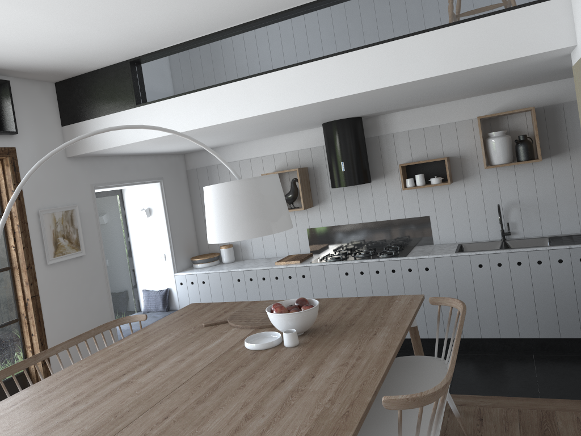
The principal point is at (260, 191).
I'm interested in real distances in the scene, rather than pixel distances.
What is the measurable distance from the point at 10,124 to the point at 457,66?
3444 millimetres

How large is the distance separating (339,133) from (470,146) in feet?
4.19

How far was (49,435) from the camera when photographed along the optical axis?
6.85 ft

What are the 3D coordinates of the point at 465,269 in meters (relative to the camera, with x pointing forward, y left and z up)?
(4.47, -1.82, -0.70)

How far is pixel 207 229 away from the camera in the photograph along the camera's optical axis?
2542 mm

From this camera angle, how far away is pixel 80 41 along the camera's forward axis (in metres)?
3.58

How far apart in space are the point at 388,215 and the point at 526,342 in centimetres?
171

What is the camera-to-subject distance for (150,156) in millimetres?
5718

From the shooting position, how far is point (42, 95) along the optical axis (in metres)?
4.47

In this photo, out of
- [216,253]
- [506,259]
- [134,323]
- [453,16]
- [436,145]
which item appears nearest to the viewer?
[453,16]

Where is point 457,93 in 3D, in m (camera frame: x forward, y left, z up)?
(4.38, -1.71, 0.85)

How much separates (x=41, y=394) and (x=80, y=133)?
2.55 meters

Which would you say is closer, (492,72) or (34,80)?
(492,72)

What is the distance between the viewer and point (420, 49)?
322 centimetres

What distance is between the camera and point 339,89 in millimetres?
3469

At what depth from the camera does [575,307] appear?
4127 mm

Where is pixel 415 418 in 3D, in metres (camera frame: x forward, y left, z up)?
(2.34, -0.72, -1.06)

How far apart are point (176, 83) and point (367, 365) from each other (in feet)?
9.05

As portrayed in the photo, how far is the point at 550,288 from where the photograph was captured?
4191 mm

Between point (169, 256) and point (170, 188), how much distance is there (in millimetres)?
807

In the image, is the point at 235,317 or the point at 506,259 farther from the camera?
the point at 506,259

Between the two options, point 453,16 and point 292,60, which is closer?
point 453,16

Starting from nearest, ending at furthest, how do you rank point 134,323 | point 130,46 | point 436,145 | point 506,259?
1. point 130,46
2. point 506,259
3. point 436,145
4. point 134,323
